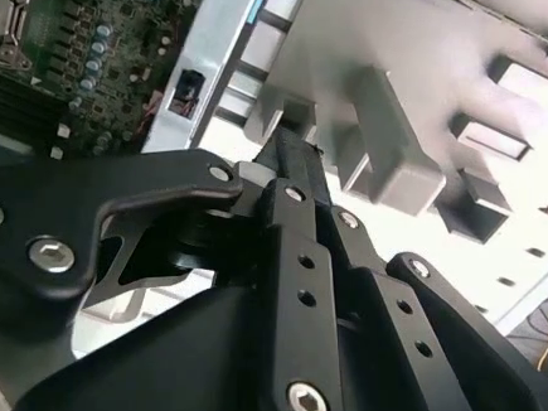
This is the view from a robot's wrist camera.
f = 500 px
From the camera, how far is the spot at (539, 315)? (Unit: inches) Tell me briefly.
The spot at (539, 315) sits about 63.2 inches away.

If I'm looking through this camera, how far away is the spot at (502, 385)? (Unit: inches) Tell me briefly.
3.9 inches or so.

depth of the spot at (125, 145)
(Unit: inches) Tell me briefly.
It's roughly 14.7 inches from the lens.

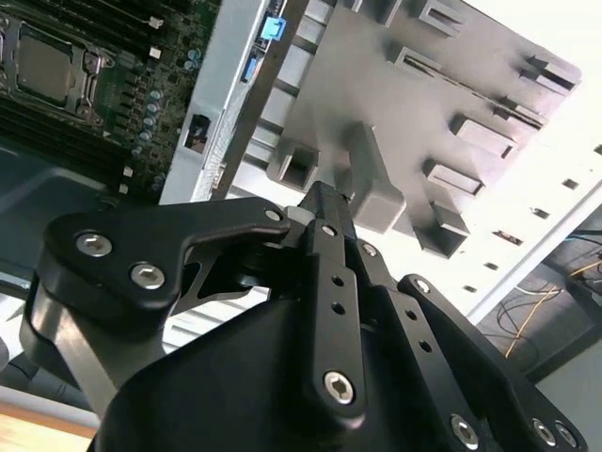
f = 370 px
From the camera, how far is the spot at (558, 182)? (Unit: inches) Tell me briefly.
The spot at (558, 182) sits about 14.9 inches away.

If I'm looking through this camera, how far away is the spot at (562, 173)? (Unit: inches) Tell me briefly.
14.7 inches or so.

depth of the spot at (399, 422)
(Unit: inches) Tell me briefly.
It's roughly 2.8 inches from the lens.

